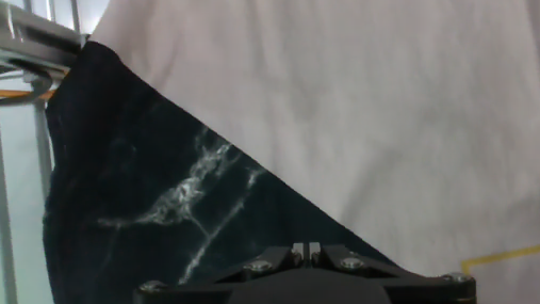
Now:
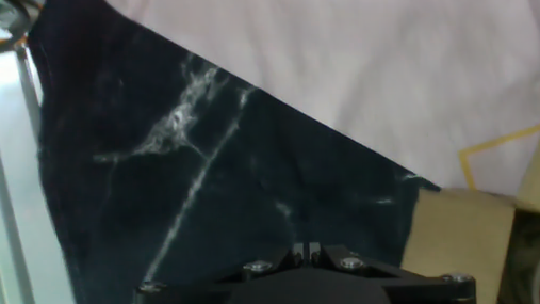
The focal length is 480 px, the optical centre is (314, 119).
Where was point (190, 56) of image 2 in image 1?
[204, 129]
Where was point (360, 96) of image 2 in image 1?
[368, 192]
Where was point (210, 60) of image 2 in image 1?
[223, 136]
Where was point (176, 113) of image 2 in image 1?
[183, 186]
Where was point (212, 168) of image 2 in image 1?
[212, 246]
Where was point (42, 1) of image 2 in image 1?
[66, 70]
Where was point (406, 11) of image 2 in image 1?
[424, 112]
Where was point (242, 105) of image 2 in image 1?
[249, 185]
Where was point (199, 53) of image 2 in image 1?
[214, 128]
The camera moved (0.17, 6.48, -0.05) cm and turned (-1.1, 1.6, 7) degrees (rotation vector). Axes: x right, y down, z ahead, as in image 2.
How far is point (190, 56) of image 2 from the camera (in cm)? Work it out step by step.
Match in image 1: (204, 129)
Lens distortion: small
With the camera's turn undone = (204, 129) rotated by (1.1, -1.6, -7) degrees = (191, 134)
Parallax in y = 134 − 56 = 78 px
Pixels from centre = 134 − 119 = 15 px
Depth = (focal length × move down − pixels from centre × move ahead) / parallax = (480 × 6.48 − 15 × (-0.05)) / 78 = (3110.4 − (-0.75)) / 78 = 3111.15 / 78 = 39.9 cm
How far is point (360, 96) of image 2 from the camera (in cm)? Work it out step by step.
Match in image 1: (368, 192)
Lens distortion: small
With the camera's turn undone = (368, 192) rotated by (1.1, -1.6, -7) degrees = (362, 176)
Parallax in y = 176 − 96 = 80 px
Pixels from centre = 176 − 119 = 57 px
Depth = (focal length × move down − pixels from centre × move ahead) / parallax = (480 × 6.48 − 57 × (-0.05)) / 80 = (3110.4 − (-2.85)) / 80 = 3113.25 / 80 = 38.9 cm
